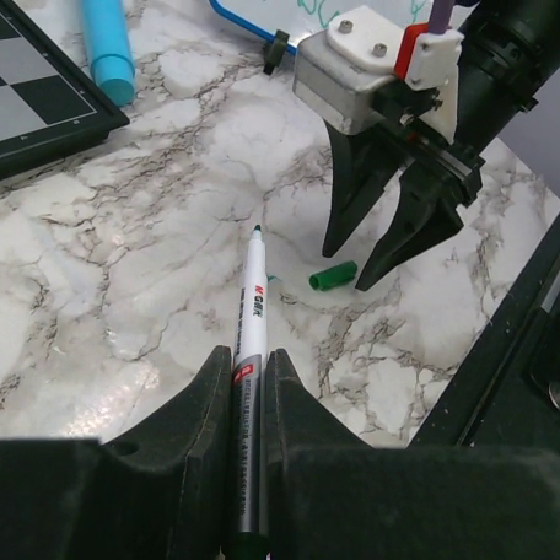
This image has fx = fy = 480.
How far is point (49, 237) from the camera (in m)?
0.271
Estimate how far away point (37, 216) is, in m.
0.274
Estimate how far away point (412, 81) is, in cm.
19.3
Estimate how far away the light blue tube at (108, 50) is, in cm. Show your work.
Physical size ≈ 3.0 cm
Opposite edges: (87, 55), (129, 47)
Apparent size = sqrt((129 - 87)^2 + (55 - 47)^2) = 43 px
Distance = focal length * physical size / apparent size = 480 * 3.0 / 43 = 33.5 cm
